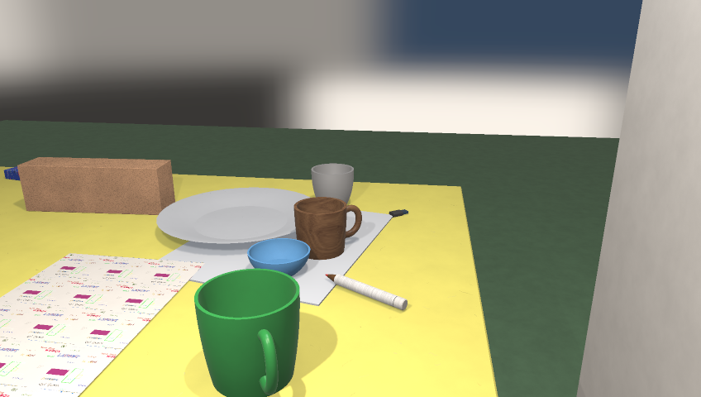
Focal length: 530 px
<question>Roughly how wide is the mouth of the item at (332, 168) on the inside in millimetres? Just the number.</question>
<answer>71</answer>
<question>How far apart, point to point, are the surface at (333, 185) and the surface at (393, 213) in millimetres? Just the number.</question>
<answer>117</answer>
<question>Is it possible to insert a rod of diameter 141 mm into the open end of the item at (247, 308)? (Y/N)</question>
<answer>N</answer>
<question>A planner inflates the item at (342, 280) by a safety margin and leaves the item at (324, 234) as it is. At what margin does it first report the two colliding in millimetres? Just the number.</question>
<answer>59</answer>
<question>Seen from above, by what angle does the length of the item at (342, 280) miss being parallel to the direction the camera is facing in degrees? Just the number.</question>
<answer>51</answer>
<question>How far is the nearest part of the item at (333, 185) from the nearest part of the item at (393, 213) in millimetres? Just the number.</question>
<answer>82</answer>
